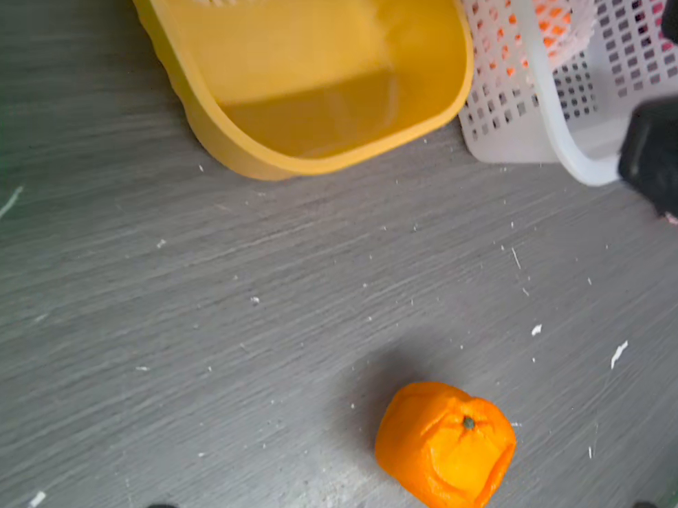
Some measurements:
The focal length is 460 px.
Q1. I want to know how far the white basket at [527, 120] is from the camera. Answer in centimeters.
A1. 26.8 centimeters

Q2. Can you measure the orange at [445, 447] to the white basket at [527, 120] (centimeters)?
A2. 17.7 centimeters

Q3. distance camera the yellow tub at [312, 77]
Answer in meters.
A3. 0.276 meters

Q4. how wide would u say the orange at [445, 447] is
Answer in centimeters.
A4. 7.2 centimeters

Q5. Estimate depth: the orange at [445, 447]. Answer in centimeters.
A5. 24.1 centimeters

